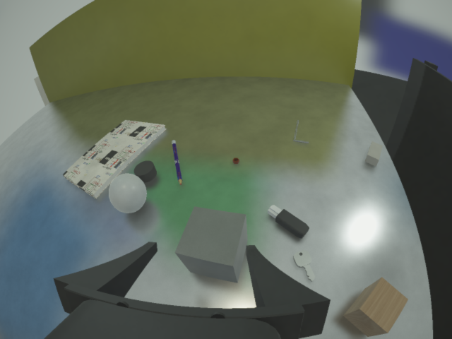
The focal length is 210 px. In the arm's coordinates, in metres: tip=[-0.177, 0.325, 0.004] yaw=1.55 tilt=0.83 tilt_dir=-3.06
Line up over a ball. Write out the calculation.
Ball: at (127, 193)
Spot straight below the gripper: (217, 280)
Offset right in the image ~ -0.115 m
Offset up in the image ~ 0.094 m
Image right, in the arm's axes = (cos(yaw), sin(yaw)) = (cos(1.55), sin(1.55)) = (0.021, 1.000)
Image up, in the arm's axes = (-sin(yaw), cos(yaw)) = (-1.000, 0.021)
Move = offset right * image right + offset up * image up = -0.115 * (0.021, 1.000) + 0.094 * (-1.000, 0.021) = (-0.096, -0.113) m
New position = tip + move = (-0.177, 0.325) + (-0.096, -0.113) = (-0.273, 0.212) m
Length of the move = sqrt((-0.096)**2 + (-0.113)**2) = 0.148 m
Lined up already (within 0.02 m)? 0.148 >= 0.02, so no
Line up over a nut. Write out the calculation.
Nut: at (236, 160)
Spot straight below the gripper: (217, 280)
Offset right in the image ~ 0.025 m
Offset up in the image ~ 0.196 m
Image right, in the arm's axes = (cos(yaw), sin(yaw)) = (cos(1.55), sin(1.55)) = (0.021, 1.000)
Image up, in the arm's axes = (-sin(yaw), cos(yaw)) = (-1.000, 0.021)
Move = offset right * image right + offset up * image up = 0.025 * (0.021, 1.000) + 0.196 * (-1.000, 0.021) = (-0.195, 0.029) m
New position = tip + move = (-0.177, 0.325) + (-0.195, 0.029) = (-0.372, 0.354) m
Length of the move = sqrt((-0.195)**2 + 0.029**2) = 0.197 m
Lined up already (within 0.02 m)? 0.197 >= 0.02, so no
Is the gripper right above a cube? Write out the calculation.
Cube: at (214, 244)
Spot straight below the gripper: (217, 280)
Offset right in the image ~ 0.006 m
Offset up in the image ~ 0.019 m
Image right, in the arm's axes = (cos(yaw), sin(yaw)) = (cos(1.55), sin(1.55)) = (0.021, 1.000)
Image up, in the arm's axes = (-sin(yaw), cos(yaw)) = (-1.000, 0.021)
Move = offset right * image right + offset up * image up = 0.006 * (0.021, 1.000) + 0.019 * (-1.000, 0.021) = (-0.019, 0.006) m
New position = tip + move = (-0.177, 0.325) + (-0.019, 0.006) = (-0.196, 0.331) m
Length of the move = sqrt((-0.019)**2 + 0.006**2) = 0.01992 m
Lined up (within 0.02 m)? 0.01992 < 0.02, so yes
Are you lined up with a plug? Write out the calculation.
Plug: at (289, 221)
Spot straight below the gripper: (217, 280)
Offset right in the image ~ 0.086 m
Offset up in the image ~ 0.064 m
Image right, in the arm's axes = (cos(yaw), sin(yaw)) = (cos(1.55), sin(1.55)) = (0.021, 1.000)
Image up, in the arm's axes = (-sin(yaw), cos(yaw)) = (-1.000, 0.021)
Move = offset right * image right + offset up * image up = 0.086 * (0.021, 1.000) + 0.064 * (-1.000, 0.021) = (-0.062, 0.087) m
New position = tip + move = (-0.177, 0.325) + (-0.062, 0.087) = (-0.239, 0.412) m
Length of the move = sqrt((-0.062)**2 + 0.087**2) = 0.107 m
Lined up (within 0.02 m)? 0.107 >= 0.02, so no
